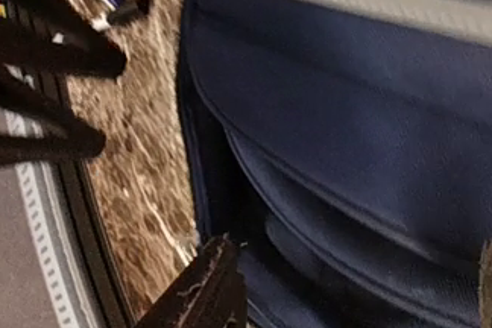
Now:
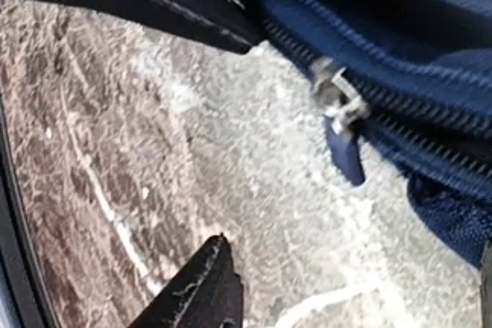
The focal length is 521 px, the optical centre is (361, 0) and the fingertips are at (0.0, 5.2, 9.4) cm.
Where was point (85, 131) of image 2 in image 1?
[151, 187]
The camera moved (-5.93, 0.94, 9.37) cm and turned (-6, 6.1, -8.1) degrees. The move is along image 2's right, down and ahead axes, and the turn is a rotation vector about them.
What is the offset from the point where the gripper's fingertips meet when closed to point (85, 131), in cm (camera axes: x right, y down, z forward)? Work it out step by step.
Same point in image 1: (151, 187)
Lens distortion: too large to triangulate
Estimated depth ~ 19.9 cm
Right of the camera ~ -11.9 cm
Down from the camera ~ 5.6 cm
Offset = (right, down, depth) - fingertips = (-11.9, 5.6, 19.9) - (0.0, 5.2, 9.4) = (-11.9, 0.4, 10.5) cm
Would the fingertips close on that exact spot? no
